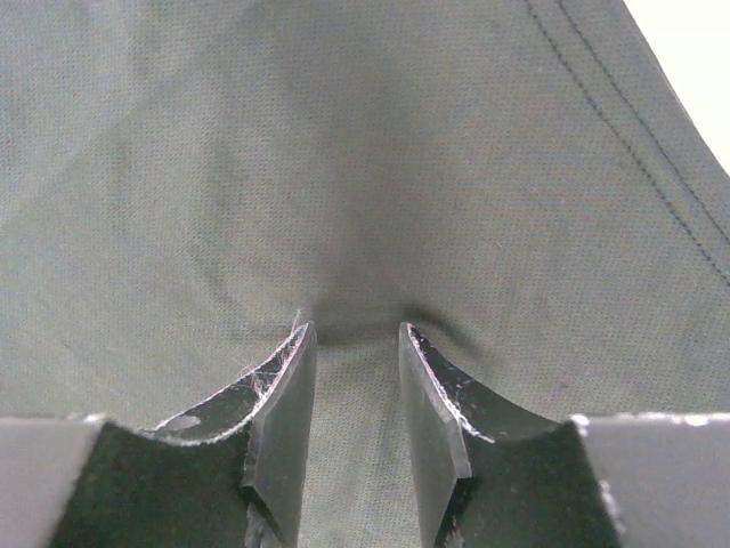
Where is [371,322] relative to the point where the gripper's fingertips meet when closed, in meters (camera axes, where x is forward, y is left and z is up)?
(0.003, -0.005, 0.005)

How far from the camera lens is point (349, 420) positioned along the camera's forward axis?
0.530 ft

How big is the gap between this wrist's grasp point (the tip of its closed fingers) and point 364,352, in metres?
0.009

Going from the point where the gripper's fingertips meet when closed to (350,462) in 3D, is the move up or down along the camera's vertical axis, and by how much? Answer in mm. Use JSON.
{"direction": "down", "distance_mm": 50}

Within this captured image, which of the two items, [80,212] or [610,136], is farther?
[80,212]

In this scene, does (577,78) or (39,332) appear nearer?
(577,78)

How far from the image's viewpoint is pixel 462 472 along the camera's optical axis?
2.39 inches

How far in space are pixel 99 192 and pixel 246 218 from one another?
5.6 centimetres

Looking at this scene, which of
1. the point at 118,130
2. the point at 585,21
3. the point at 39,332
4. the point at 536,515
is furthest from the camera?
the point at 39,332

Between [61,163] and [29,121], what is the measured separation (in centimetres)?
1.8

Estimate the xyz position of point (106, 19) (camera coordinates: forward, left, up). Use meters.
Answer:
(0.145, 0.084, 0.084)

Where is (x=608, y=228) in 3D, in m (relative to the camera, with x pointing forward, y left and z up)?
(0.137, -0.076, 0.014)

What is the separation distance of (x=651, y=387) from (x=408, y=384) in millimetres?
84

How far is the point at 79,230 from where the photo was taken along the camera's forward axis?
6.38 inches

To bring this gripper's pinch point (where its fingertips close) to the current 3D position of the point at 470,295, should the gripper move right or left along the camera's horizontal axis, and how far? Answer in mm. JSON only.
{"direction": "right", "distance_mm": 37}

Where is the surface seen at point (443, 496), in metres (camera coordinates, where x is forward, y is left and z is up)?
(0.074, -0.013, -0.037)

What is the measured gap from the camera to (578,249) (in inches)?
5.48

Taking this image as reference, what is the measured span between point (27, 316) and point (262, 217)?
10.7cm

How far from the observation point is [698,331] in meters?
0.14

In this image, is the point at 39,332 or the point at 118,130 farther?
the point at 39,332

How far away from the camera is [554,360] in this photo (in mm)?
147

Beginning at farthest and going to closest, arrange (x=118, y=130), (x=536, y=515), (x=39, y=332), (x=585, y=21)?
(x=39, y=332) > (x=118, y=130) > (x=585, y=21) > (x=536, y=515)

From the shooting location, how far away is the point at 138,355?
17.0 centimetres

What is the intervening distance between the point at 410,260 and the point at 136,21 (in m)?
0.12

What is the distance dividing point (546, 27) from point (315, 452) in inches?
6.31

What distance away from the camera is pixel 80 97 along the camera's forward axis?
0.15m

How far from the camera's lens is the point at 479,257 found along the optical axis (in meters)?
0.14
